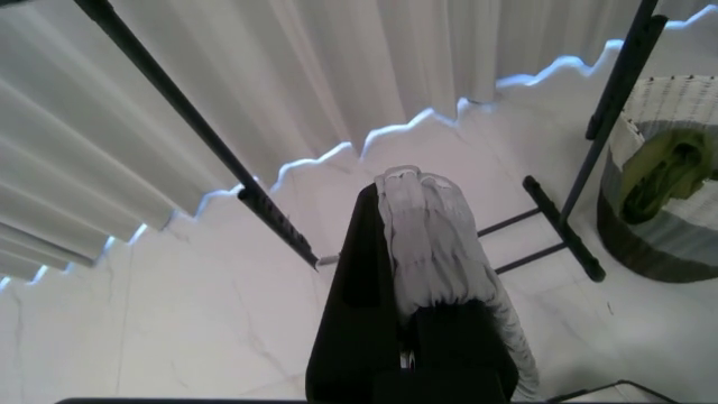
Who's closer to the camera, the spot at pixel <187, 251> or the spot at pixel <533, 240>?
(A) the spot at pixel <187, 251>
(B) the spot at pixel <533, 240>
B
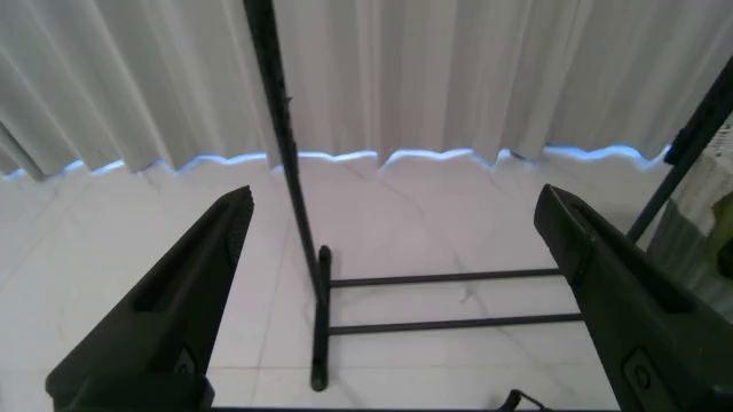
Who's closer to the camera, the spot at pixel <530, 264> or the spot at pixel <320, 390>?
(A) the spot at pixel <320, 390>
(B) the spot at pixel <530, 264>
A
